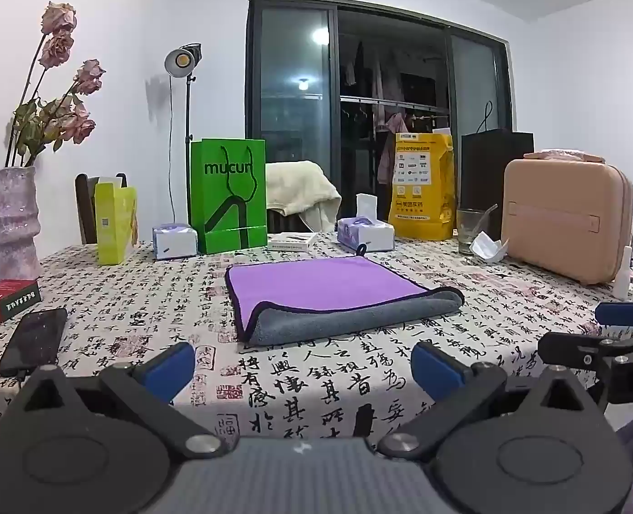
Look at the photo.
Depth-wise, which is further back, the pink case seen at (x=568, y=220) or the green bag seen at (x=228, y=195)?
The green bag.
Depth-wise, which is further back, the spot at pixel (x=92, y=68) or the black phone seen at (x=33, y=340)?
The spot at pixel (x=92, y=68).
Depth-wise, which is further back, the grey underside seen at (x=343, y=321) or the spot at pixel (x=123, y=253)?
The spot at pixel (x=123, y=253).
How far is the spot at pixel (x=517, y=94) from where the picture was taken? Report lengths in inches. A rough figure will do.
Approx. 97 in.
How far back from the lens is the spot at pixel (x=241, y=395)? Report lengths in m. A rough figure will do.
Approx. 0.26 m.
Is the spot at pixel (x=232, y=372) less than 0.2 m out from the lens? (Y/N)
N.
